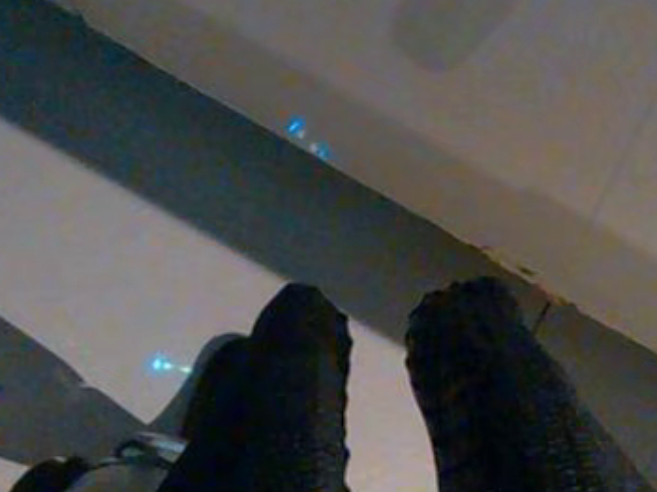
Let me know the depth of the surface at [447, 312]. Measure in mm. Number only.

89

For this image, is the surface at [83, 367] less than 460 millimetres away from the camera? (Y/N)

N.

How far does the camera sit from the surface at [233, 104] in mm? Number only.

599

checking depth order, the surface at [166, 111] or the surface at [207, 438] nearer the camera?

surface at [207, 438]

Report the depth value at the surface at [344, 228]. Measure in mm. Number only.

616

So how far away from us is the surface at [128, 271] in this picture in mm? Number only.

610

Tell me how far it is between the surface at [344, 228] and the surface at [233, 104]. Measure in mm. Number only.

132

